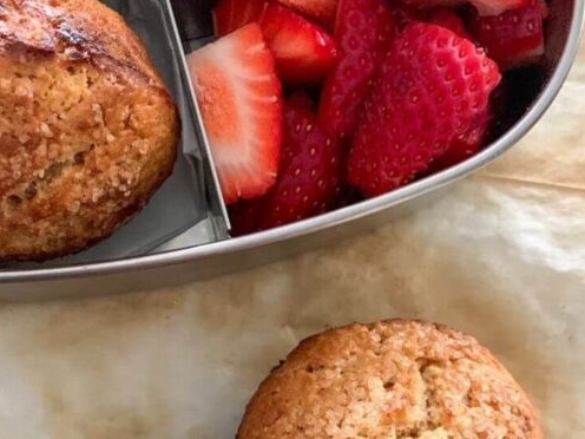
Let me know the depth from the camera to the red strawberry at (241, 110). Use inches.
Somewhere near 14.2 in.

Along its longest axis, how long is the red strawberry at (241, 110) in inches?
I'd guess 1.4 in.

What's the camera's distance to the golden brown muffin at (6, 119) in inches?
12.6 in from the camera.

